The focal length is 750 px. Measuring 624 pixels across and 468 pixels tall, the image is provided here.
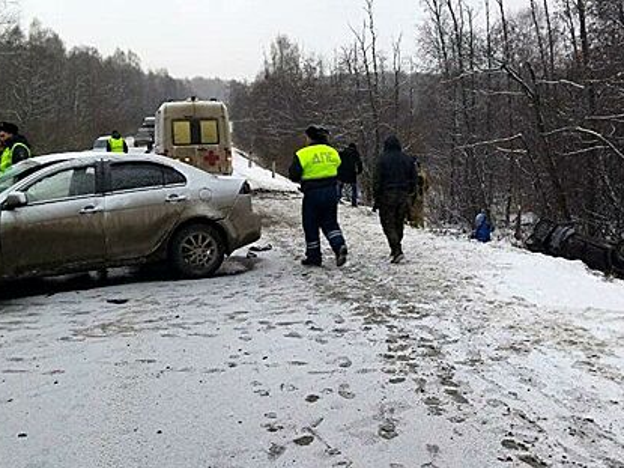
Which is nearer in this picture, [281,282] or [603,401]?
[603,401]

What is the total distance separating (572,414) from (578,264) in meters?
5.92

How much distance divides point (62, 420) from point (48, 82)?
6742cm

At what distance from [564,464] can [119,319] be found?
4.54 meters

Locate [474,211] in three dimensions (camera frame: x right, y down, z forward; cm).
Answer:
(776, -108, 3596)

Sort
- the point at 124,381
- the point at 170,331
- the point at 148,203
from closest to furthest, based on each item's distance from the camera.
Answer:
1. the point at 124,381
2. the point at 170,331
3. the point at 148,203

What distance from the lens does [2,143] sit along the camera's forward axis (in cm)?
1100

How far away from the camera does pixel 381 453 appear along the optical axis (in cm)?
390

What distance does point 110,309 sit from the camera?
756 cm

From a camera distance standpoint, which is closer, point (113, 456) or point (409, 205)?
point (113, 456)

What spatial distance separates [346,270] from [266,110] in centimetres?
5399

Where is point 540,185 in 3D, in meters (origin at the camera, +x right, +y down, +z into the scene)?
(8.03, -1.69, 26.44)

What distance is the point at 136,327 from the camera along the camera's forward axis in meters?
6.74

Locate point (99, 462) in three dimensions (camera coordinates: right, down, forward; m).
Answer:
(-1.09, 1.18, 3.87)

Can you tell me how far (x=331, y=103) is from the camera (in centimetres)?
4732

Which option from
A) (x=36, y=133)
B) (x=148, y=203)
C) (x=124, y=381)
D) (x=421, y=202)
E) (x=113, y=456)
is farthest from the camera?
(x=36, y=133)

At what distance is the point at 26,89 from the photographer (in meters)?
55.3

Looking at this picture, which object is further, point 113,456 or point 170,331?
point 170,331

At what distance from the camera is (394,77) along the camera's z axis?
44288 mm

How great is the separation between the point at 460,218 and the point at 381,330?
31122 millimetres

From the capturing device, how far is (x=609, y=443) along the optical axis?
3.99 meters

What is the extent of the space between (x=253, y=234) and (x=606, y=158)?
17.8 m

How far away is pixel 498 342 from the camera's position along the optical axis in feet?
19.2
